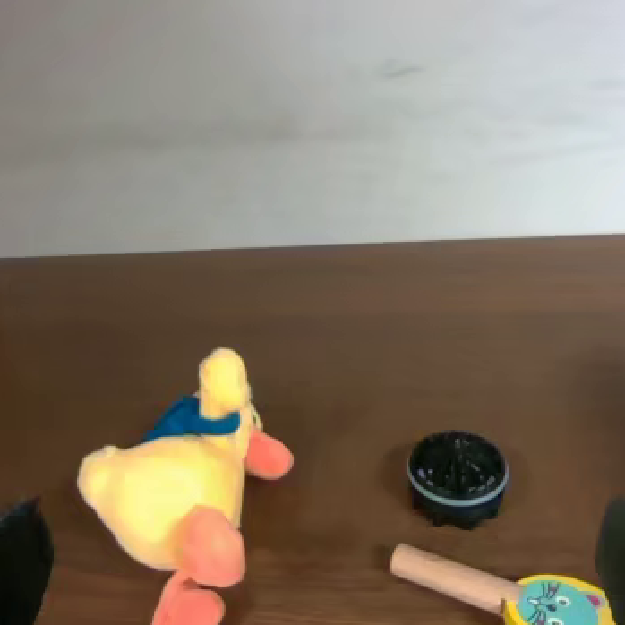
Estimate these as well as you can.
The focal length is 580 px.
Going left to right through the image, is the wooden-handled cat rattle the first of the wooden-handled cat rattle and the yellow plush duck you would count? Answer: no
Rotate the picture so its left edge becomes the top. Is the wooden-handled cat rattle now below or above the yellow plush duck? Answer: below
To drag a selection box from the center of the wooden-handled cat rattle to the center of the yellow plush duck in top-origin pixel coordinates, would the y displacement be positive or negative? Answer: negative
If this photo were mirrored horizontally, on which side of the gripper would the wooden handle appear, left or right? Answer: left
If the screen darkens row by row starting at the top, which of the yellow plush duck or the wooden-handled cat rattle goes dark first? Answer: the yellow plush duck
